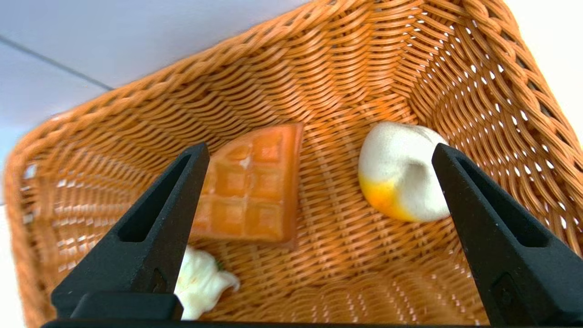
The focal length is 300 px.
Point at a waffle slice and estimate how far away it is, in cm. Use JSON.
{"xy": [245, 187], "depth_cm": 19.6}
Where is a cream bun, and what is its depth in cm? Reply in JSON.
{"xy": [400, 173], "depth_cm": 18.7}
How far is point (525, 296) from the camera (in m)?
0.067
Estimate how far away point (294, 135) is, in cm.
19.7
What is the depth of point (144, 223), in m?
0.084
